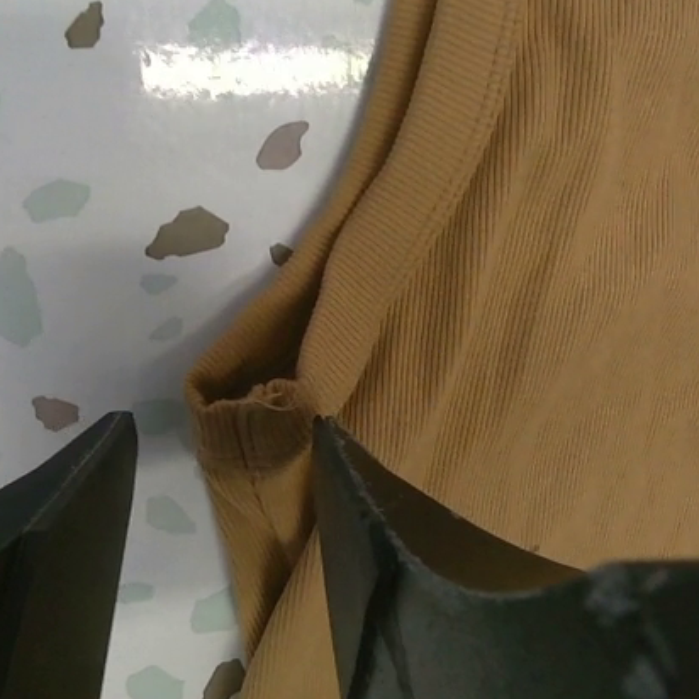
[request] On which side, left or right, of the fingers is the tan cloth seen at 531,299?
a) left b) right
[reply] b
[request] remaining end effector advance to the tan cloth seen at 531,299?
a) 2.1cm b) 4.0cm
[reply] b
